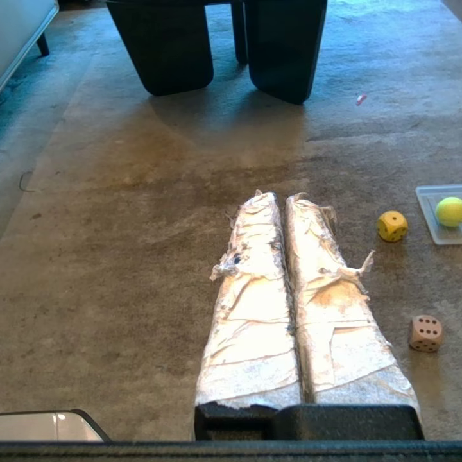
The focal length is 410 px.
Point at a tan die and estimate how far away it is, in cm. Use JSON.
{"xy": [425, 333], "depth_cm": 73.0}
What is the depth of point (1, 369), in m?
0.79
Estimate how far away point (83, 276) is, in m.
0.93
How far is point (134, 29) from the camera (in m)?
1.26
